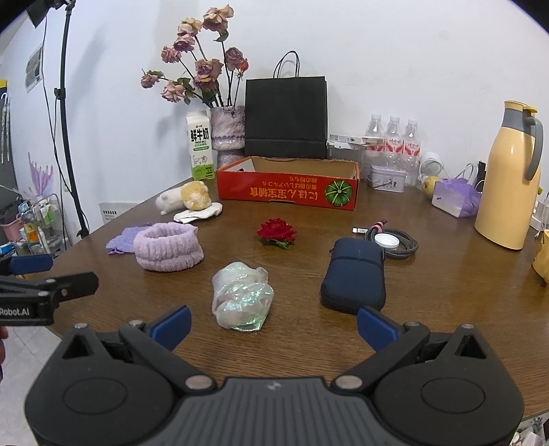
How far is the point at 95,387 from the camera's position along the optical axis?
0.144 feet

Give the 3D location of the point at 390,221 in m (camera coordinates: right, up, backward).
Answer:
(0.235, 0.053, -0.483)

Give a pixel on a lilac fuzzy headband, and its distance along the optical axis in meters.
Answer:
(167, 249), 0.310 meters

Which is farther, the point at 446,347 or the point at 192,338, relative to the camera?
the point at 192,338

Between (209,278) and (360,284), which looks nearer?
(360,284)

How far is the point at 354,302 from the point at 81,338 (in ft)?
0.77

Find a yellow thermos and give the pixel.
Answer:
(511, 178)

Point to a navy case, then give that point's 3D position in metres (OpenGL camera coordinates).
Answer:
(355, 276), at (0.090, -0.033, -0.276)

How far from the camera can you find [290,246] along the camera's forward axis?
0.39 meters

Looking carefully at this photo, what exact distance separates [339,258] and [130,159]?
1.13 meters

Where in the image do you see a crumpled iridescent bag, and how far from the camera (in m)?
(242, 295), 0.229 m

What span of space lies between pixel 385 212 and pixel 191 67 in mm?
863

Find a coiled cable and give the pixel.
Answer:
[409, 250]

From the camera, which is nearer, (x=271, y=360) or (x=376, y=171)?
(x=271, y=360)

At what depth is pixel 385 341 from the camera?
9.4 cm

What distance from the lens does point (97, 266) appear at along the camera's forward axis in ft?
1.14

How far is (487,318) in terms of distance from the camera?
227 millimetres

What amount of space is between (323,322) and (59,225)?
2010mm

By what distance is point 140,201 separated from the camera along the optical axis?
1.12m

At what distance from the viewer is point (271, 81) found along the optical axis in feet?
2.12

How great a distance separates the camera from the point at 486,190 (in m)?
0.40

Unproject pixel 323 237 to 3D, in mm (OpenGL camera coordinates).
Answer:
(80, 17, -420)

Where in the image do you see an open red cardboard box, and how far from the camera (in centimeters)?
[288, 184], 53.9 centimeters
